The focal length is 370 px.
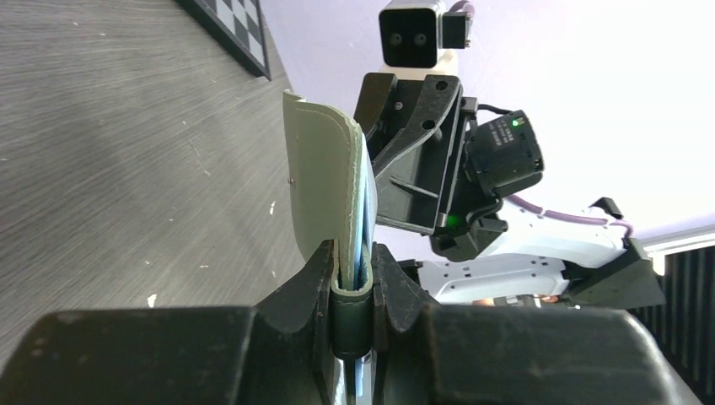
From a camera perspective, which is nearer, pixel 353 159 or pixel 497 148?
pixel 353 159

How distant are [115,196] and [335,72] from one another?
52.5cm

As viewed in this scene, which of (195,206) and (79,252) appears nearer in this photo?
(79,252)

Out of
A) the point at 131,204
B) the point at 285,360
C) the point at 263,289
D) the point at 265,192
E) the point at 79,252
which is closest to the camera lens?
the point at 285,360

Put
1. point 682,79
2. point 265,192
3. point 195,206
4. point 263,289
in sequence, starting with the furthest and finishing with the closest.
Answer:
1. point 682,79
2. point 265,192
3. point 263,289
4. point 195,206

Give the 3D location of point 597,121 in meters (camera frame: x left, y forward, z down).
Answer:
(-0.464, 0.697, -0.159)

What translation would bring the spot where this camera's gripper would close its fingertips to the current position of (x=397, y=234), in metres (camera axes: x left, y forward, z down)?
(-0.097, 0.706, 0.055)

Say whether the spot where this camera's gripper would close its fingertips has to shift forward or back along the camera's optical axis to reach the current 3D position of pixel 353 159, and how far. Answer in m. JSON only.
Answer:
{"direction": "back", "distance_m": 0.028}

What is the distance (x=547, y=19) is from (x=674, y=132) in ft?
1.11

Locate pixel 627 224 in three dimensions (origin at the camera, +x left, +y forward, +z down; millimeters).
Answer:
(-325, 433, 26)

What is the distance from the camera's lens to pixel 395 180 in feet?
0.64

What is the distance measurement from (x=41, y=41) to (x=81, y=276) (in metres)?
0.15

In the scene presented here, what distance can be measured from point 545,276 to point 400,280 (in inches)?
17.54

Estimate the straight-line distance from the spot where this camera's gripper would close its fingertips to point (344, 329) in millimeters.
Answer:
48

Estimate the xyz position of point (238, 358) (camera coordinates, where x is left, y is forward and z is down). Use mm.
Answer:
(11, 33, 14)

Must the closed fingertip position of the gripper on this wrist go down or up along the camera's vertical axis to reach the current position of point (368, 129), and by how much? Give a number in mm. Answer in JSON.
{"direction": "up", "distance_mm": 63}

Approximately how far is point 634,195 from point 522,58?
38.5cm

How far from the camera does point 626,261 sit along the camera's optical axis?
0.41 m

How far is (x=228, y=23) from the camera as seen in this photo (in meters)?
0.44

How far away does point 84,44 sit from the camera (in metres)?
0.26

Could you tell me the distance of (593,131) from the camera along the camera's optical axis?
27.81 inches

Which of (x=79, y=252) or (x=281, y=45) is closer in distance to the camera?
(x=79, y=252)

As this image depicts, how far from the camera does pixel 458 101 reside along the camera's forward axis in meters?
0.23

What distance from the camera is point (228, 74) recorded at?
0.46 m

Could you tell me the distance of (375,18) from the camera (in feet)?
2.14

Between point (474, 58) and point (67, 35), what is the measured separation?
2.000 feet

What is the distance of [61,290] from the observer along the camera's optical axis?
19.9cm
